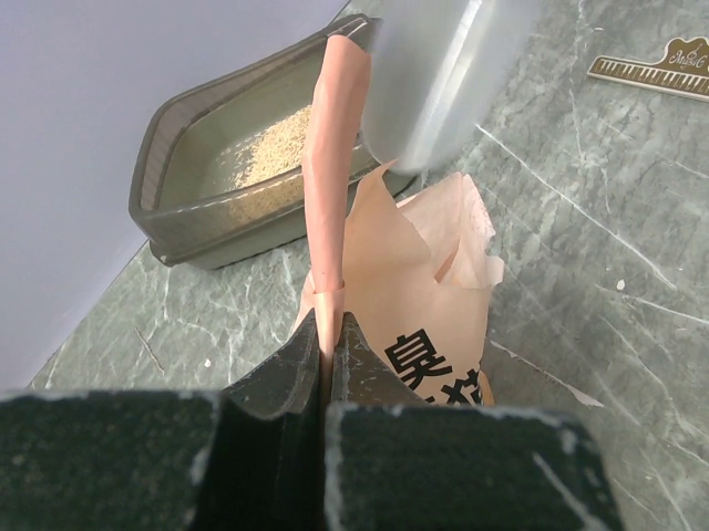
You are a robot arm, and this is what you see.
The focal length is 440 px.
Relative to the camera, pixel (429, 333) sits at a depth of 17.5 centimeters.
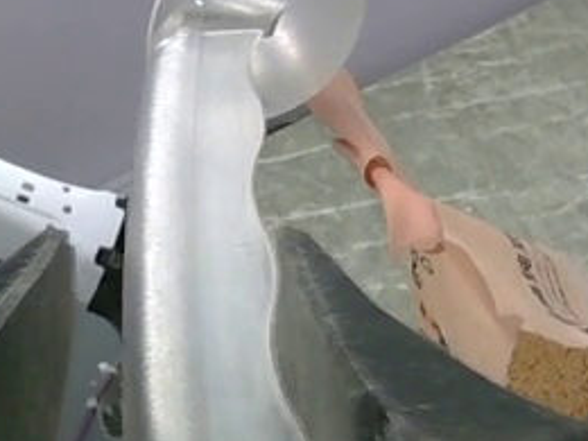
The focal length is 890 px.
Relative to the camera, pixel (16, 125) sits at a depth of 87.6 centimeters.
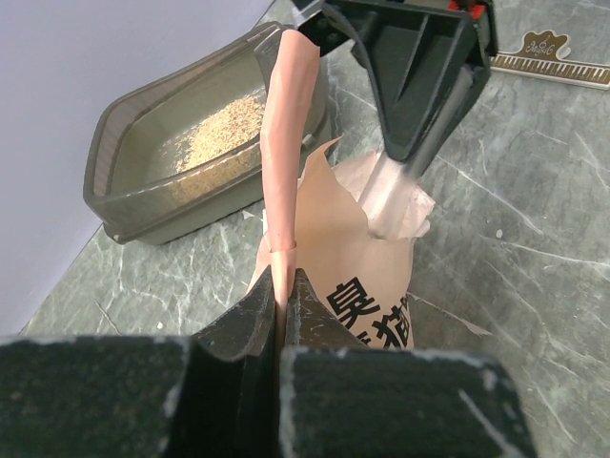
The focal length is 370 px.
Relative to the camera, pixel (181, 314) sits at a depth of 46.0 centimeters.
